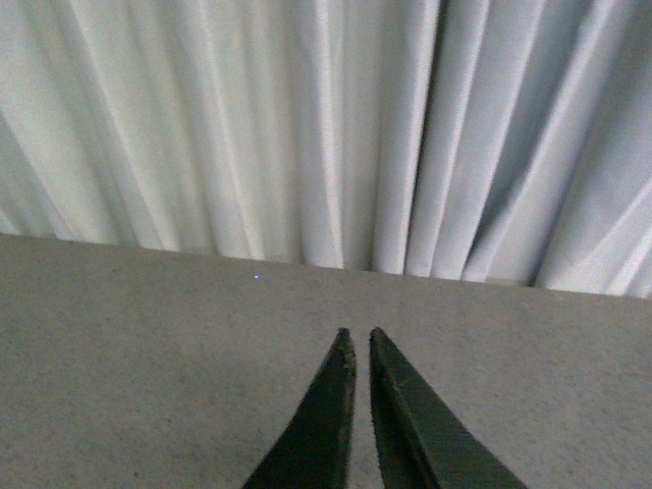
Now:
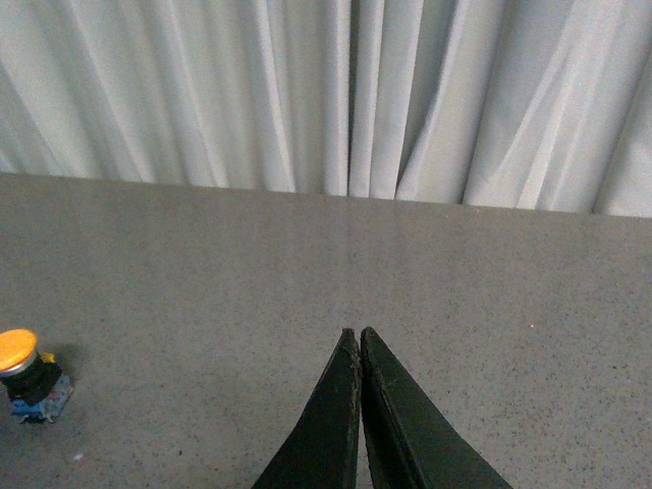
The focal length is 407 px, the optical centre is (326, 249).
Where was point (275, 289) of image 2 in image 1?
hidden
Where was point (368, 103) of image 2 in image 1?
[442, 178]
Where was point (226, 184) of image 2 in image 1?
[262, 256]
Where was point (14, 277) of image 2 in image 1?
[20, 397]
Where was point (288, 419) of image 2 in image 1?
out of view
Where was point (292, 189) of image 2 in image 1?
[340, 265]
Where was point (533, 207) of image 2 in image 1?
[622, 294]
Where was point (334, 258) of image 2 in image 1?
hidden
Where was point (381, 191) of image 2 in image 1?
[445, 271]
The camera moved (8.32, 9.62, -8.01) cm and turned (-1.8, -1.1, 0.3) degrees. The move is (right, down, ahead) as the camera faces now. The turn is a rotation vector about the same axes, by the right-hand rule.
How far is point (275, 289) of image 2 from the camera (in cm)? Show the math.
Match in image 1: hidden, so can't triangulate
Depth by eye ~ 44.0 cm
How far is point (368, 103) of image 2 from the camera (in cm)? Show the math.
Match in image 1: (442, 178)
Lens distortion: small
Corrected for the turn = (442, 178) rotated by (1.8, 1.1, -0.3) degrees = (451, 164)
Shift in x = 451 - 368 = 83 px
Pixels from centre = 451 - 326 = 125 px
Depth = (focal length * move right - pixels from centre * move ahead) / shift = (407 * 8.32 - 125 * (-8.01)) / 83 = (3386.24 - (-1001.25)) / 83 = 4387.49 / 83 = 52.9 cm
